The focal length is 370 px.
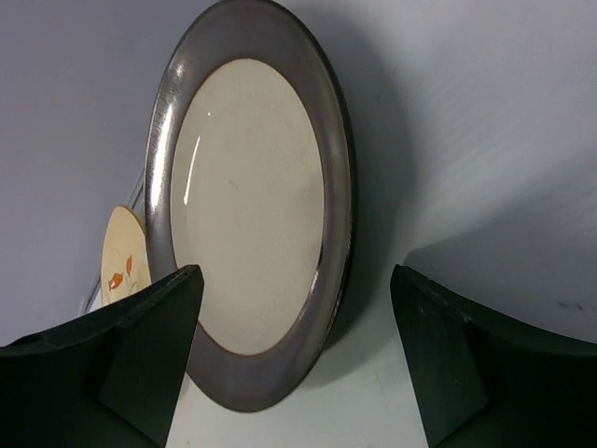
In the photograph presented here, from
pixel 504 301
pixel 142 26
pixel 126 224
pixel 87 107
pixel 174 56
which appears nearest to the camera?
pixel 504 301

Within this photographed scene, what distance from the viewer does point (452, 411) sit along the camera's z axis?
0.092m

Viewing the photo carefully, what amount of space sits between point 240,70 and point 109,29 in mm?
123

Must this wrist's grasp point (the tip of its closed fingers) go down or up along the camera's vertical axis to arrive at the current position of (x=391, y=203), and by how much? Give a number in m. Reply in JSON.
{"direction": "up", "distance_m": 0.029}

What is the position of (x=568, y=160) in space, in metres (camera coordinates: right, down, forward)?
(0.080, -0.018, 0.106)

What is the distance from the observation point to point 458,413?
8.9cm

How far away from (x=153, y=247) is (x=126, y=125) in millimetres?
137

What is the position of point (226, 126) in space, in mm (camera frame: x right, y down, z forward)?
(-45, -62, 239)

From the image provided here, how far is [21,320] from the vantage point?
679 millimetres

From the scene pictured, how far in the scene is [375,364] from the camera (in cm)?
16.1

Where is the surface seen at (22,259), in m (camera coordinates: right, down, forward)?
(-0.370, 0.051, 0.493)

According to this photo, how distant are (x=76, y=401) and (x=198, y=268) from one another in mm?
81

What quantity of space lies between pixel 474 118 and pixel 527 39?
0.027 m

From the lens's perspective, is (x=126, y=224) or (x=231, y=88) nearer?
(x=231, y=88)

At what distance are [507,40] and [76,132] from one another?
0.349m

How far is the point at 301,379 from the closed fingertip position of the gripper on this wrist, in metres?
0.046

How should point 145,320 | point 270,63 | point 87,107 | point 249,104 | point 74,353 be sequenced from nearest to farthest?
1. point 74,353
2. point 145,320
3. point 270,63
4. point 249,104
5. point 87,107

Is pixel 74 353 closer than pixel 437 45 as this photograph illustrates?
Yes

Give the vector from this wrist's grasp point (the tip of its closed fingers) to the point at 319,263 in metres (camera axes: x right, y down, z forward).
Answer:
(0.011, -0.003, 0.013)

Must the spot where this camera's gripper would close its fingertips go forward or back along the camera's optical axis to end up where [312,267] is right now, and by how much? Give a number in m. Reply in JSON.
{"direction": "forward", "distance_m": 0.029}

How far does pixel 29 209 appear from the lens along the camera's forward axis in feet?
1.335

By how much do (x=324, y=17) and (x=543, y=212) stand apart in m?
0.137

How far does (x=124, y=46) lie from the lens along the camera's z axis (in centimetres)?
28.1

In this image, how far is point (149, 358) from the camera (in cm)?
10.0

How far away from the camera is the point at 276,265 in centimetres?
20.2

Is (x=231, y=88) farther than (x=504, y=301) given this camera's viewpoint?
Yes

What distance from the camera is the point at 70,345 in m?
0.069
